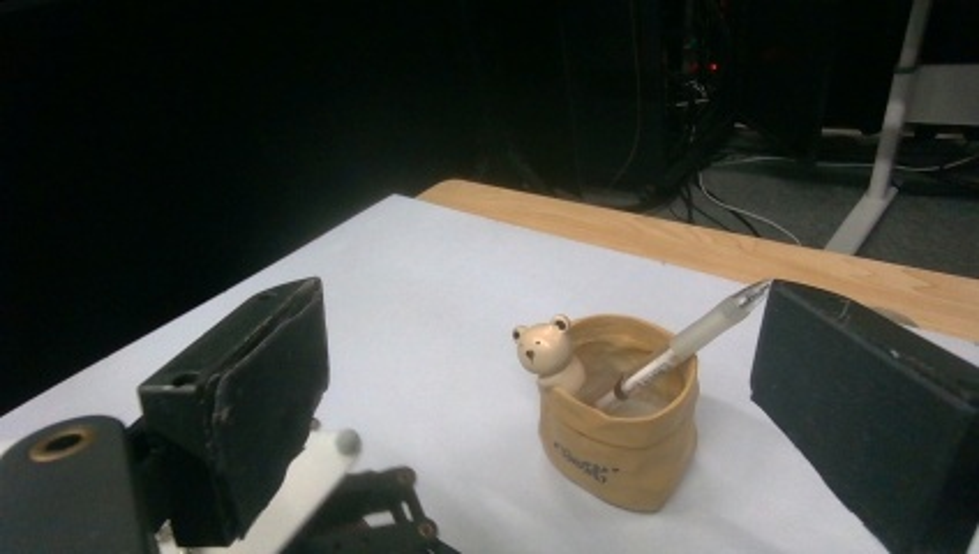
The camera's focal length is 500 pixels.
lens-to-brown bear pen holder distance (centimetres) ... 23.3
